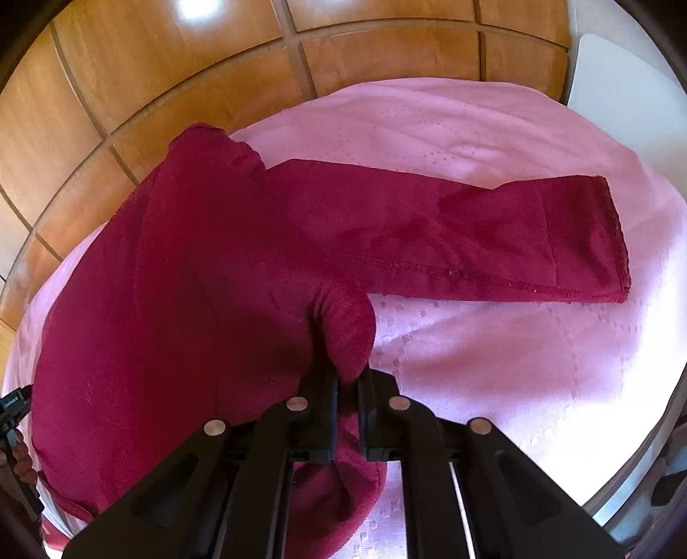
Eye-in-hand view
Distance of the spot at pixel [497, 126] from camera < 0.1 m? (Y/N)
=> N
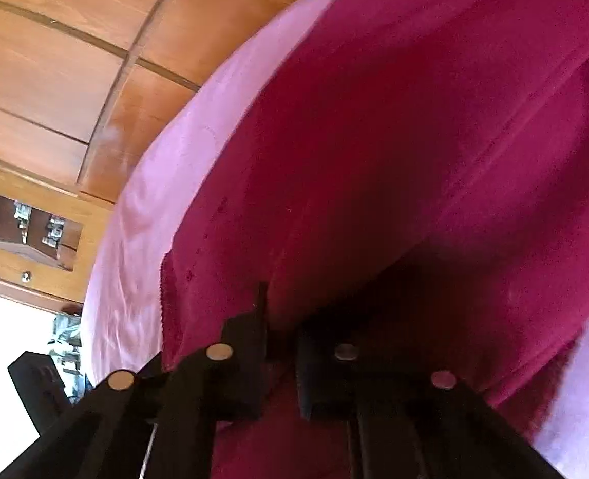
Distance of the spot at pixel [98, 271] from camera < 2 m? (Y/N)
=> Y
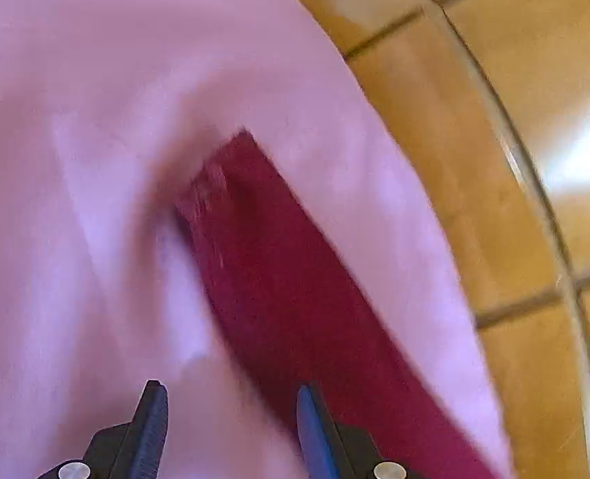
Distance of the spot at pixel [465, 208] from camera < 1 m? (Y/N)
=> Y
